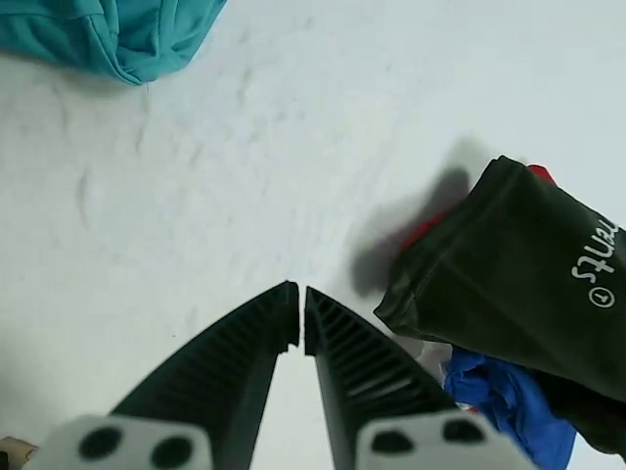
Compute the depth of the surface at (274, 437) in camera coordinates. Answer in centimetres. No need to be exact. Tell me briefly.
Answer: Approximately 28 centimeters.
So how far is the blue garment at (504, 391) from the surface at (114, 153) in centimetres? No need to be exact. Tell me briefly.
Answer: Straight line: 26 centimeters.
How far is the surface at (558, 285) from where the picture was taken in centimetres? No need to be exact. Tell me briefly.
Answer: The camera is 26 centimeters from the surface at (558, 285).
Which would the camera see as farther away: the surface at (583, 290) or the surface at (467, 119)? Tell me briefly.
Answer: The surface at (467, 119), by depth.
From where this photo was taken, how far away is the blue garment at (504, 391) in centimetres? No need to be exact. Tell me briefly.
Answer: 25 centimeters or so.
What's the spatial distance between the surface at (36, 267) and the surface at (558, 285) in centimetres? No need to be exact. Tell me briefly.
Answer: Roughly 29 centimeters.
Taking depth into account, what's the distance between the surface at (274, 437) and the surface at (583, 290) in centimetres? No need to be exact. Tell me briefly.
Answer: approx 20 centimeters
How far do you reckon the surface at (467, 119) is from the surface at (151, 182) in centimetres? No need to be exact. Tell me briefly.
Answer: They're about 23 centimeters apart.
